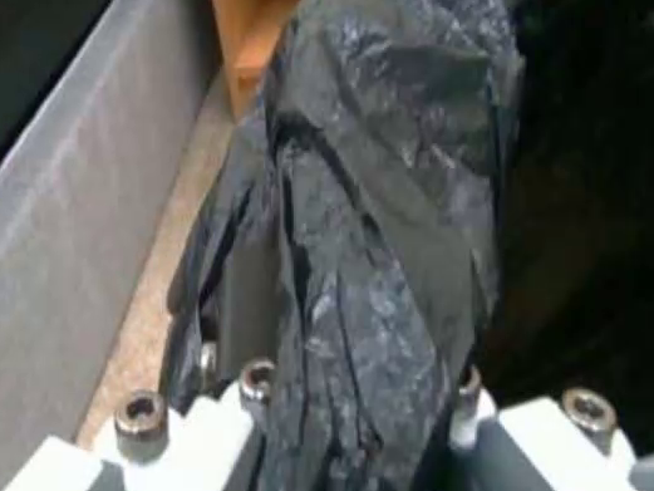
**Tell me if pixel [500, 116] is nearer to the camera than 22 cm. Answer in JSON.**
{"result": true}

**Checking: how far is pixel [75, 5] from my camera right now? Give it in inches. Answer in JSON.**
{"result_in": 24.2}

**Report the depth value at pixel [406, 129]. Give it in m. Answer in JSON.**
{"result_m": 0.107}

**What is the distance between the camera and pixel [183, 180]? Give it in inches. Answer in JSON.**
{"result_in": 30.6}

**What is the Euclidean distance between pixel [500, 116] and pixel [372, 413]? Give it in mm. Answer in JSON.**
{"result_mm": 48}

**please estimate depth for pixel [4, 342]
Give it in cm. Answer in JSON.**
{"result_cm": 44.7}

